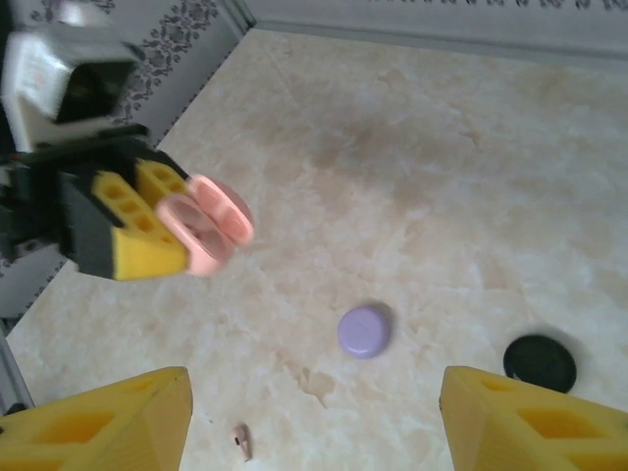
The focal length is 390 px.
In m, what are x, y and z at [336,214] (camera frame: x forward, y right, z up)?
(0.457, 0.026, 0.030)

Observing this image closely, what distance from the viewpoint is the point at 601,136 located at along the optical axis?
0.362 metres

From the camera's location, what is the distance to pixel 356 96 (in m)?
0.529

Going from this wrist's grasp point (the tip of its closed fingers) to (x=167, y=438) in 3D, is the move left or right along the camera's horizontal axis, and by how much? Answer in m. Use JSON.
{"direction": "left", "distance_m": 0.032}

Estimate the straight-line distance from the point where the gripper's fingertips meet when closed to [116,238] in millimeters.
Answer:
149

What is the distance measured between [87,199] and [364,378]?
0.276m

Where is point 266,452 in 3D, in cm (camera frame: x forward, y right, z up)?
(36.9, -4.6, -20.5)

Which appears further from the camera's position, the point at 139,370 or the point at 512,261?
the point at 139,370

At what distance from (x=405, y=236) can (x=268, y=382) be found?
0.208m

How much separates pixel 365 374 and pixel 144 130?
278 millimetres

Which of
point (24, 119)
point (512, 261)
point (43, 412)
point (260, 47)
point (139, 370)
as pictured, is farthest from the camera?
point (260, 47)

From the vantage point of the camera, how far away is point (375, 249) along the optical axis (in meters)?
0.415

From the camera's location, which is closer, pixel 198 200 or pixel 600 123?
pixel 198 200

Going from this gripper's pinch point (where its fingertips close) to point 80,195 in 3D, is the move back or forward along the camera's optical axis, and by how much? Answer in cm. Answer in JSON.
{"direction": "forward", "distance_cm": 10.1}

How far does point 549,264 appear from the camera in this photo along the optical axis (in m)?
0.334

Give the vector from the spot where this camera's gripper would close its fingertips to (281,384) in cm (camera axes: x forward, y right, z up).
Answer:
(30.0, -3.4, -11.2)

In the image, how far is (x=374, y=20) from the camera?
1.888 ft

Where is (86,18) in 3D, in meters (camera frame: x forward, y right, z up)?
(0.198, -0.118, 0.115)

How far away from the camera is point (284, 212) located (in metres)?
0.494

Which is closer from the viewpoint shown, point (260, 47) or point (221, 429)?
point (221, 429)

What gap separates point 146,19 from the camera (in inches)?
26.35

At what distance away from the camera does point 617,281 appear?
307 millimetres

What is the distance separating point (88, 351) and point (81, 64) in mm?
486

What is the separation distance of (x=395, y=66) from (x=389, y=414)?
43.3cm

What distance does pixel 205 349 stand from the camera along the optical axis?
45.4 cm

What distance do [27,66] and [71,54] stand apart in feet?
0.071

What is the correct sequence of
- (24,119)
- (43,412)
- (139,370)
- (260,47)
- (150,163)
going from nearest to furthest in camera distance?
(43,412) → (24,119) → (150,163) → (139,370) → (260,47)
